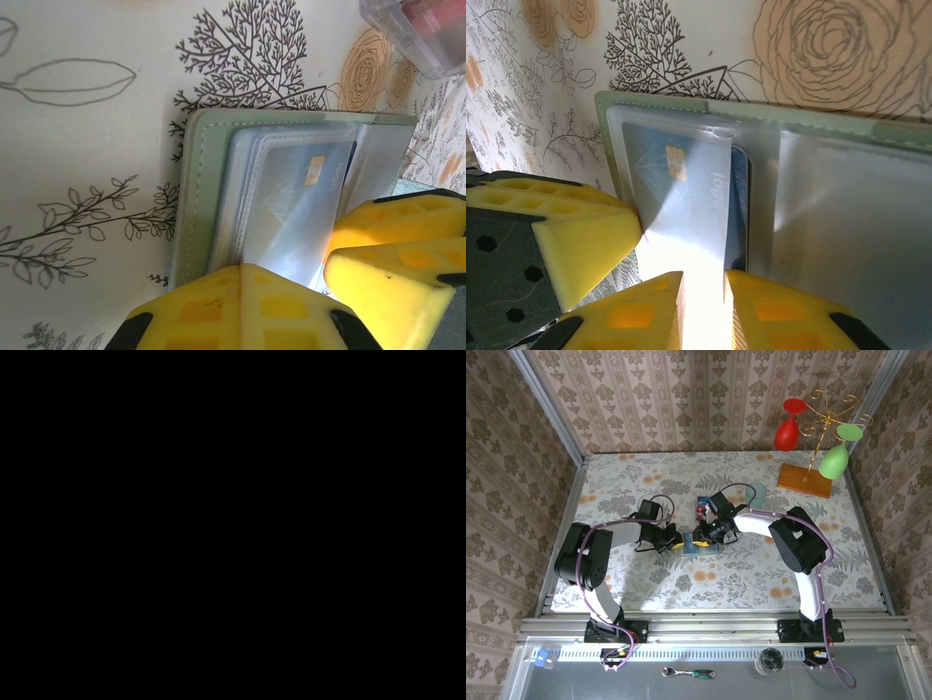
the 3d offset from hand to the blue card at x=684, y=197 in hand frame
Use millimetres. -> That's 7 millimetres left, 24 millimetres up and 15 millimetres forward.
